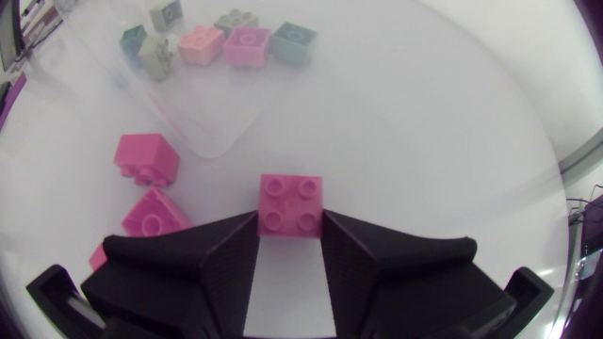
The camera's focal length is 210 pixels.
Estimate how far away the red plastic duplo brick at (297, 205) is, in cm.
9.8
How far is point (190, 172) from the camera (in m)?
0.125
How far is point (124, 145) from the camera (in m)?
0.096
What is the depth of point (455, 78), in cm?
20.2
